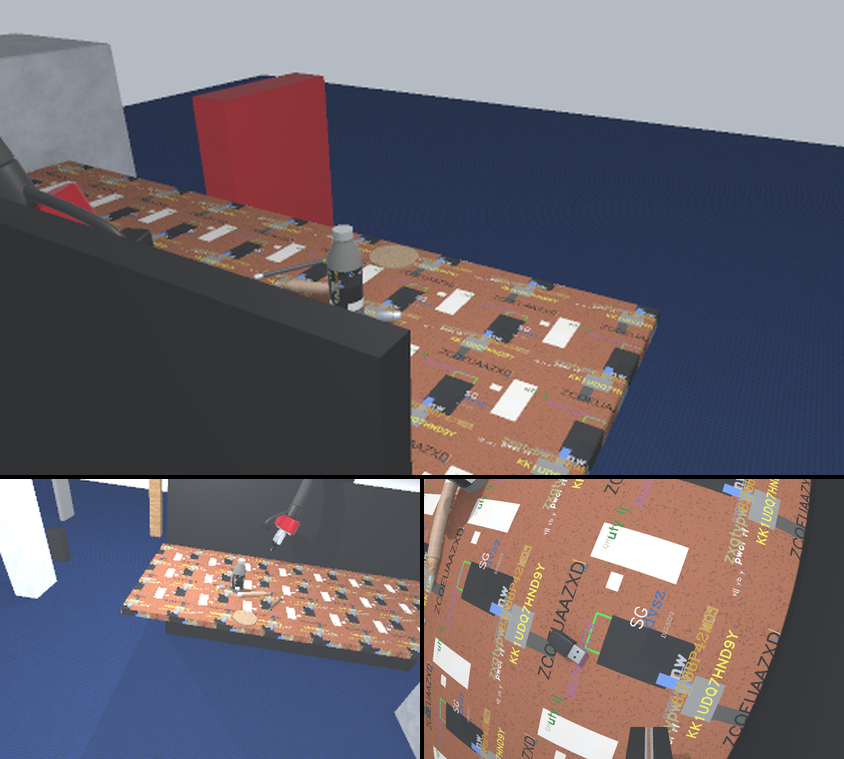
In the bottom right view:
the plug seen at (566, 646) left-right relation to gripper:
Left
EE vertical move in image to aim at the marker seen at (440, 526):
Up
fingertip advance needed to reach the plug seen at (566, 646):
3.3 inches
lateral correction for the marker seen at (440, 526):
Left: 10.2 inches
